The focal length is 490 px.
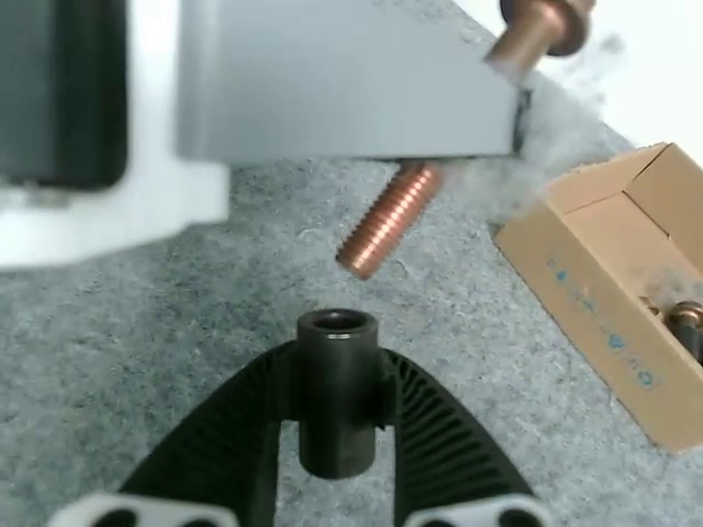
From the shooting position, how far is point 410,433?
9.7cm

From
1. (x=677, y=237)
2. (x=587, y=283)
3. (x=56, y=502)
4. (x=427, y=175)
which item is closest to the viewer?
(x=427, y=175)

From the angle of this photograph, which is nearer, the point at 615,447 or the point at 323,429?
the point at 323,429

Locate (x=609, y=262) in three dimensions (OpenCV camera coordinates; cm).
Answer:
(16.4, -0.1, 33.3)

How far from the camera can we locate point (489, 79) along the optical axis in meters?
0.083

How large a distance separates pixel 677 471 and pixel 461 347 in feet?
0.417

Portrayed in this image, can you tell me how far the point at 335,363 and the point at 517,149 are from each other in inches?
2.35

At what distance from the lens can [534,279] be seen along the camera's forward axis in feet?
0.966

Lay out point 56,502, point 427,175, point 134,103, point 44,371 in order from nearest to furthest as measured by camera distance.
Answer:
point 134,103
point 427,175
point 56,502
point 44,371

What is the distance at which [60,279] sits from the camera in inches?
8.76

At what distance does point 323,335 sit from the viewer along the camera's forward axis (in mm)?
109

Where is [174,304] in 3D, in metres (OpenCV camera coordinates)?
(-0.088, 0.019, 0.231)

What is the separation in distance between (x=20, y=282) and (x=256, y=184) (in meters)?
0.124

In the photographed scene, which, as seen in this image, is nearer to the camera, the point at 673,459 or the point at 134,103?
the point at 134,103

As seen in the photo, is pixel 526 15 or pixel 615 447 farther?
pixel 615 447

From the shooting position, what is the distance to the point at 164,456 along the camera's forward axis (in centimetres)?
8.3

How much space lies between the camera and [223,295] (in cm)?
24.0

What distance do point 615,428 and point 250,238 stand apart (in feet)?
0.709

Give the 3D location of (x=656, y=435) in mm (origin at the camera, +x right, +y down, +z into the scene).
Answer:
(152, 89, 259)

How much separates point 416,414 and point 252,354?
0.140 m

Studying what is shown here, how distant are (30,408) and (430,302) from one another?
18.7 centimetres

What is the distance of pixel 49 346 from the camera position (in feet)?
0.673

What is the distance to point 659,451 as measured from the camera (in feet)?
0.849
